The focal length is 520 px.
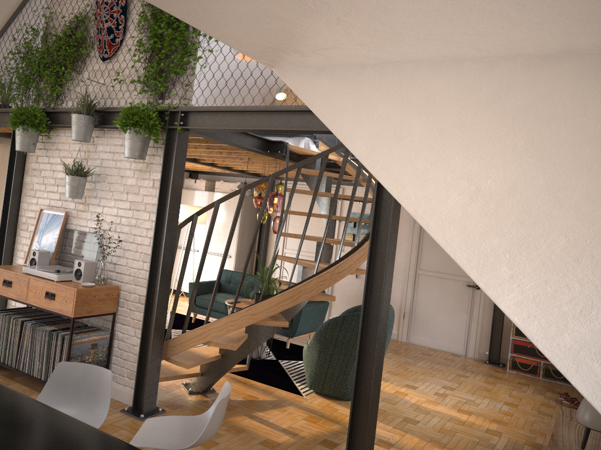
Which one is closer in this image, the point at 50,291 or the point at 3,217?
the point at 50,291

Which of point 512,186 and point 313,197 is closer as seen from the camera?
point 512,186

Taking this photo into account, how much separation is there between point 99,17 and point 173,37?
1.03 metres

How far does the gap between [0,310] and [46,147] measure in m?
1.63

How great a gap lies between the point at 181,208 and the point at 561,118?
7.38 meters

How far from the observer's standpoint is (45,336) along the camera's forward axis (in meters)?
4.34

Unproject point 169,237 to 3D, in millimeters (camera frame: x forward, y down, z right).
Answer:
(4256, 284, -1073)

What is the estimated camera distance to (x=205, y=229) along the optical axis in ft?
31.2

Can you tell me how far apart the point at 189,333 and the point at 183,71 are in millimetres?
2161

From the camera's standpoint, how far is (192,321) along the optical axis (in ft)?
25.4

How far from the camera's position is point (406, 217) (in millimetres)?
8211

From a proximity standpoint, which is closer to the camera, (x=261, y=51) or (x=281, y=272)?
(x=261, y=51)

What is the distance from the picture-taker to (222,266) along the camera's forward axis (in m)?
4.27

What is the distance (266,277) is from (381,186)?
137 centimetres

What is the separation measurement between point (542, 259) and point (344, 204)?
7586 millimetres

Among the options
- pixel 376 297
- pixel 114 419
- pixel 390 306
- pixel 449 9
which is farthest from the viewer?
pixel 390 306

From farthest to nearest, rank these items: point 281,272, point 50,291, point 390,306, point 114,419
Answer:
point 281,272, point 390,306, point 50,291, point 114,419

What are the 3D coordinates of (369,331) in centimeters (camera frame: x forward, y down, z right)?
(333, 83, 44)

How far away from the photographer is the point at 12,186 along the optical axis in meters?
5.36

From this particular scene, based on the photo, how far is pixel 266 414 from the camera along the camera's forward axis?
4.52m

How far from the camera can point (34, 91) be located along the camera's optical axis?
519 centimetres

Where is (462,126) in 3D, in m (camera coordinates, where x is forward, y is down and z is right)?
(1.31, -0.19, 0.41)

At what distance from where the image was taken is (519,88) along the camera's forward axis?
125cm
